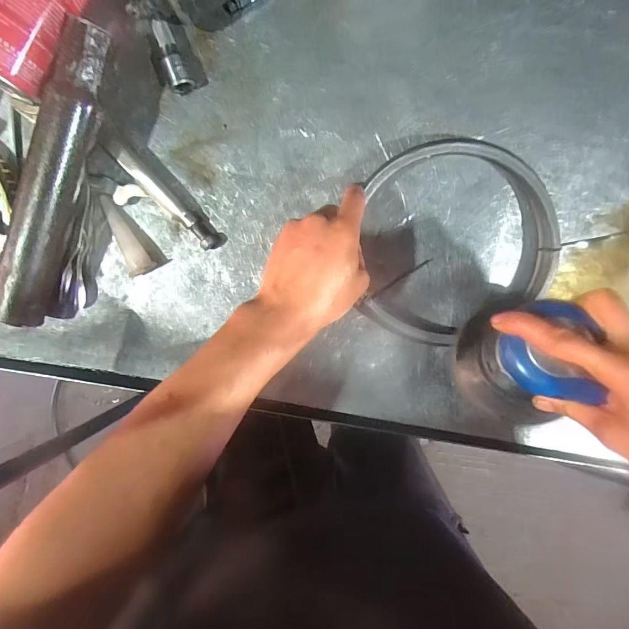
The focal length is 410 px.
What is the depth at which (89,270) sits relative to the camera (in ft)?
1.400

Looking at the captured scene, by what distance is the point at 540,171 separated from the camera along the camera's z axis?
400mm

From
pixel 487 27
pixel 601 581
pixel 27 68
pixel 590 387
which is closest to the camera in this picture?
pixel 590 387

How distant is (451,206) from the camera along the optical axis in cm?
40.8

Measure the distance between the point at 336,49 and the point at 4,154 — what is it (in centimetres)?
34.0

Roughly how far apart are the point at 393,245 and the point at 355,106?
142 mm

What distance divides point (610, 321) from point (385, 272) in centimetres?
19.5

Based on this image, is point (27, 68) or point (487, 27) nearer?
point (27, 68)

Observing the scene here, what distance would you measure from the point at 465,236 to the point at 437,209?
39mm

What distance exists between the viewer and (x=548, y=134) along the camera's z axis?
1.304 feet

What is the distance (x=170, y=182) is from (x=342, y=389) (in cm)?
27.3

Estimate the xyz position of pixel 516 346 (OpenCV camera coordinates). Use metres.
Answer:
(0.150, 0.024, 0.305)

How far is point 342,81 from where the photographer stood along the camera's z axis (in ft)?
1.327

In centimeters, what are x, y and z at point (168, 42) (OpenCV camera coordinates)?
(-13.9, -25.9, 39.2)

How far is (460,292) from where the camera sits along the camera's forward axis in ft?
1.379

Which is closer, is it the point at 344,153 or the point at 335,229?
the point at 335,229

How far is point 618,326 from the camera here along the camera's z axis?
282 mm

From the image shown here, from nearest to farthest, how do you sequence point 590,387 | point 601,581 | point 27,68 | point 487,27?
1. point 590,387
2. point 27,68
3. point 487,27
4. point 601,581

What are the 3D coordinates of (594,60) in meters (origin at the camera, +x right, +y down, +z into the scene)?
(0.267, -0.242, 0.392)

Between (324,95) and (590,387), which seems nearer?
(590,387)

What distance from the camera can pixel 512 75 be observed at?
1.286 feet

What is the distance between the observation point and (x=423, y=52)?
1.288 ft

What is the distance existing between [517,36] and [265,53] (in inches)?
9.44
